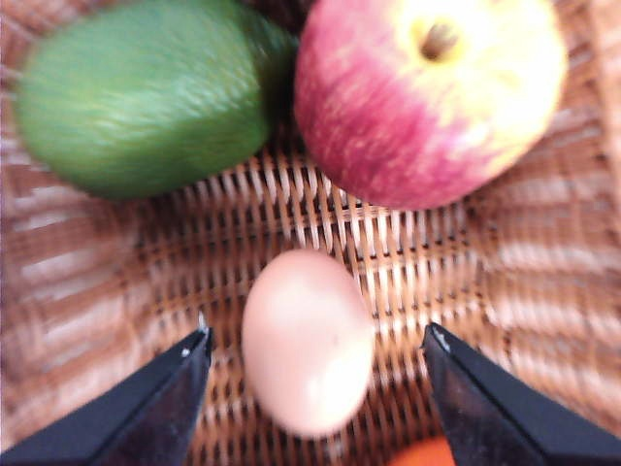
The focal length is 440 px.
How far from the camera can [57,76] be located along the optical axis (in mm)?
110

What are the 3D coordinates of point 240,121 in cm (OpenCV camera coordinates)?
(-2.4, -3.2, 12.8)

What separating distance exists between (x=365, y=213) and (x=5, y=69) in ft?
0.406

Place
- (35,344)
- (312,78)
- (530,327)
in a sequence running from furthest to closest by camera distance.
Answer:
(530,327)
(35,344)
(312,78)

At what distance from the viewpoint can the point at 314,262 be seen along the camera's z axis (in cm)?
14.1

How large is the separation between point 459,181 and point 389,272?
6.8 centimetres

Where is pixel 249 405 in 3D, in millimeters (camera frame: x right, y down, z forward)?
(-28, 67, 172)

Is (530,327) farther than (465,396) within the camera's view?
Yes

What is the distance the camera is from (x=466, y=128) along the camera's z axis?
99 millimetres

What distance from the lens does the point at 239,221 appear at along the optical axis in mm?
169

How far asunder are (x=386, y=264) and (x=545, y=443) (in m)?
0.101

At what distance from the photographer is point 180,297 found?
168mm

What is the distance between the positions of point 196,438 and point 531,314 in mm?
133

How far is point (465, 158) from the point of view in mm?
103

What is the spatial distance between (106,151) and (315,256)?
68mm

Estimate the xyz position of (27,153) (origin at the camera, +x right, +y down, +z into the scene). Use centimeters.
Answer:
(-8.2, -2.2, 12.3)

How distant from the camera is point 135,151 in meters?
0.120

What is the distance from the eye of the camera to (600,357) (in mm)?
131

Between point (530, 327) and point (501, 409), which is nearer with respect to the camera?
point (501, 409)

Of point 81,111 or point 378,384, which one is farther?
point 378,384

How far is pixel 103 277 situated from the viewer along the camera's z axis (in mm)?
154

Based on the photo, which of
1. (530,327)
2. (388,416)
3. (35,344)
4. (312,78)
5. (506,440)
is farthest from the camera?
(388,416)

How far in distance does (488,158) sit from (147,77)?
0.087 m
